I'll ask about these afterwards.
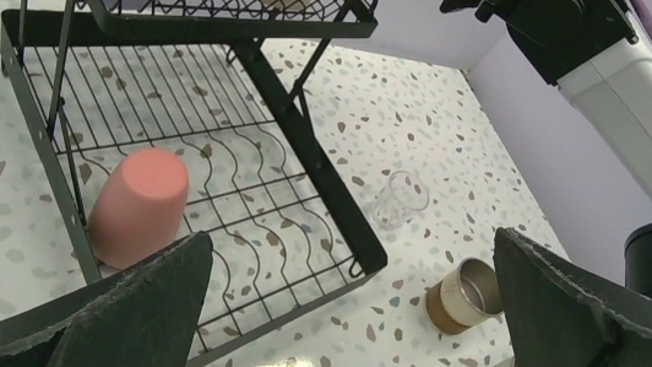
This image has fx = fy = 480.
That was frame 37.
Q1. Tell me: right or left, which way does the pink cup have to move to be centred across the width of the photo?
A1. right

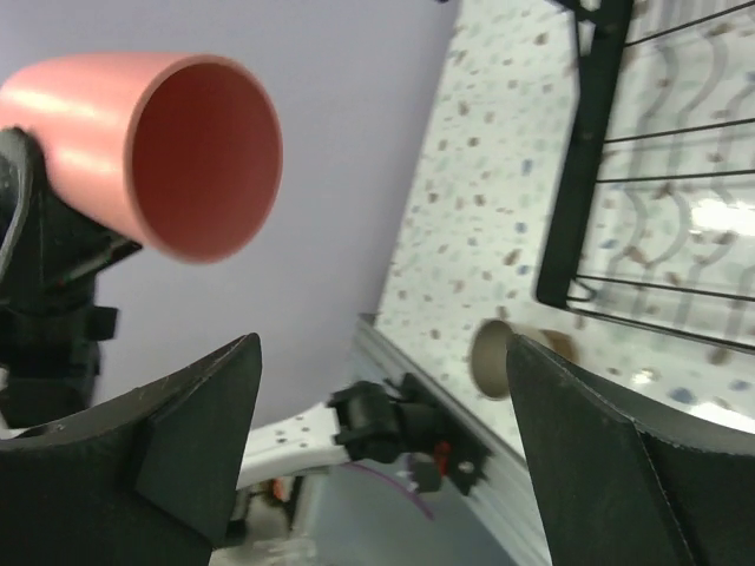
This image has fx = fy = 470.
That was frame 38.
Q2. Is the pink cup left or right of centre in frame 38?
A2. left

